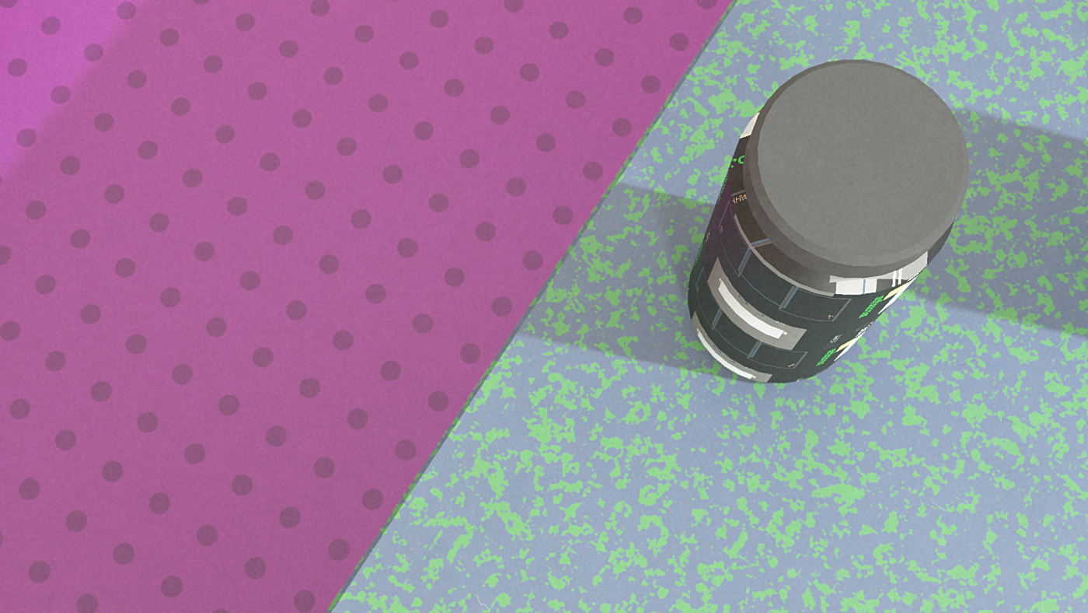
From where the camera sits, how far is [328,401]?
1090 millimetres

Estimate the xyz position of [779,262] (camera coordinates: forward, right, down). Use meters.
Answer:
(0.361, 0.062, -0.012)

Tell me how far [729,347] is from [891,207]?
117 millimetres

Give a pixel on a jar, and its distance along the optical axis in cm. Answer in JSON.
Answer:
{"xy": [825, 217], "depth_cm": 34.4}

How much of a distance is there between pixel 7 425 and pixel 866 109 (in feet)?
2.970

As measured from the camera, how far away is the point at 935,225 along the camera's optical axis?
0.344m

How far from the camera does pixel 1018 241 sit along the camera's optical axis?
492 mm

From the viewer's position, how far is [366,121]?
1.151 m

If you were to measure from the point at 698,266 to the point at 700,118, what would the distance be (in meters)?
0.081

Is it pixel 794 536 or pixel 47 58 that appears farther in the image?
pixel 47 58

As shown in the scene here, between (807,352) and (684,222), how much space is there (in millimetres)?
88

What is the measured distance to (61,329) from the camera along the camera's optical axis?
1.106 meters

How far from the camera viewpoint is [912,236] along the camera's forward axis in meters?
0.343

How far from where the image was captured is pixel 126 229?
44.38 inches

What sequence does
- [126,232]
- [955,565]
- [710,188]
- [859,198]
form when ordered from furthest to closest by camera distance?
[126,232]
[710,188]
[955,565]
[859,198]

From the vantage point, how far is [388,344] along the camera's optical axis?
43.37 inches

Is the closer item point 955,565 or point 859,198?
point 859,198

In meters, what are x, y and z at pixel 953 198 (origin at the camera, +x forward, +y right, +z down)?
(0.346, 0.104, -0.027)
